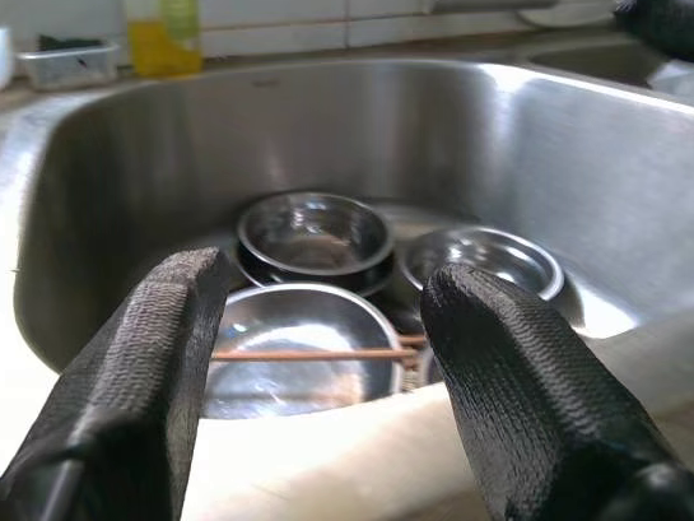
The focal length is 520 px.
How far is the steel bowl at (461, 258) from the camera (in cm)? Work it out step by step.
Actual size ≈ 14.2 cm
Endpoints: (403, 254), (559, 267)
Apparent size = √((559 - 403)² + (267 - 254)²) = 157 px
Depth = focal length × actual size / apparent size = 520 × 14.2 / 157 = 47.0 cm
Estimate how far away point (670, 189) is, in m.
0.391
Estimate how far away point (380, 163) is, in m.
0.610
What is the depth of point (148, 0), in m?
0.479
